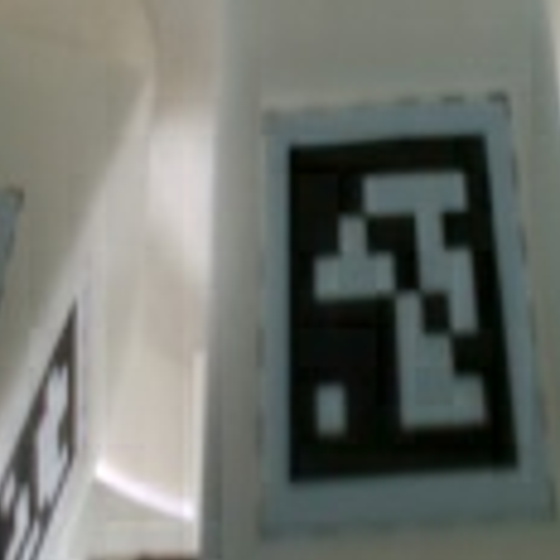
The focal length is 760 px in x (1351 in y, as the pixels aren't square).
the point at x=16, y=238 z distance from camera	9.8 centimeters
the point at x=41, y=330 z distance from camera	9.6 centimeters
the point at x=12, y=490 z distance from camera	9.6 centimeters
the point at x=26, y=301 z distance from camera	9.5 centimeters
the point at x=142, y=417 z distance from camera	16.2 centimeters
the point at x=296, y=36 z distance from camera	7.8 centimeters
